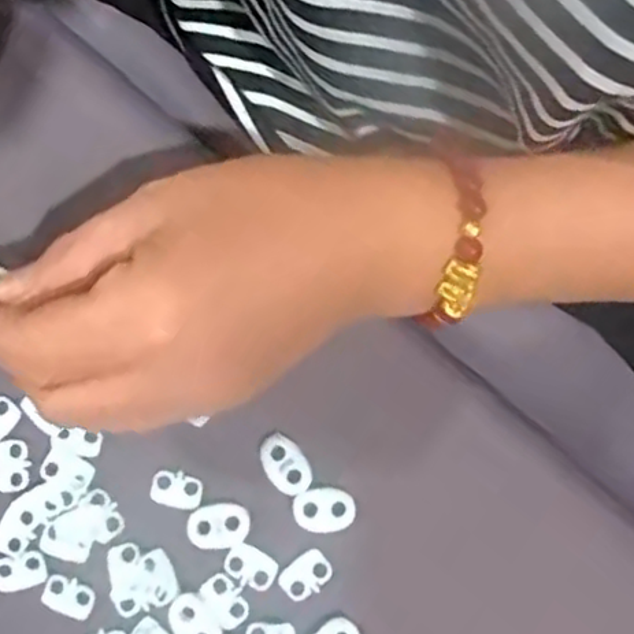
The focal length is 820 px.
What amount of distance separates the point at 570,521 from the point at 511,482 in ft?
0.08

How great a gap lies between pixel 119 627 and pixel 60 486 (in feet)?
0.17

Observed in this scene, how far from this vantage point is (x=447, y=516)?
0.31 m

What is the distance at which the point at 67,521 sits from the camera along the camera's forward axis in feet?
0.99

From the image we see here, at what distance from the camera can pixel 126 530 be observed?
0.30 m

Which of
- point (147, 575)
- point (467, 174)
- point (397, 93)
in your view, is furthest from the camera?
point (397, 93)

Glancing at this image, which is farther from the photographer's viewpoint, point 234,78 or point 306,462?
point 234,78

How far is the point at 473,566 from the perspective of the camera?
310 millimetres

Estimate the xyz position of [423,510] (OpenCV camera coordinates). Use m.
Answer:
(0.039, 0.070, 0.312)

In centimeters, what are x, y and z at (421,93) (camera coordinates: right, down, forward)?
(4.2, -9.1, 33.1)

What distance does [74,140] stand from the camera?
0.32 meters

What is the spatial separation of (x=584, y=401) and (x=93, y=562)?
0.786 ft

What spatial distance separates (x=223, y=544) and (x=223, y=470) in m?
0.03

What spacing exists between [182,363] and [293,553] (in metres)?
0.10

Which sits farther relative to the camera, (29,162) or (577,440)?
(577,440)

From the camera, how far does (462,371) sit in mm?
324

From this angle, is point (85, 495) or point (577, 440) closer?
point (85, 495)

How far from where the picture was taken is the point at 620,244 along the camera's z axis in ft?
0.97

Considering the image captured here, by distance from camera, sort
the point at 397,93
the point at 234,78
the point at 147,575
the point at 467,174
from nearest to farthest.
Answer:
the point at 467,174
the point at 147,575
the point at 397,93
the point at 234,78

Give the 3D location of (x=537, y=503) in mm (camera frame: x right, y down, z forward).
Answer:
(81, 68, 317)

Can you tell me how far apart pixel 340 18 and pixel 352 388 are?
0.14 metres

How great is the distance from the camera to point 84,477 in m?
0.30

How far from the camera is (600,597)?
30.9 cm
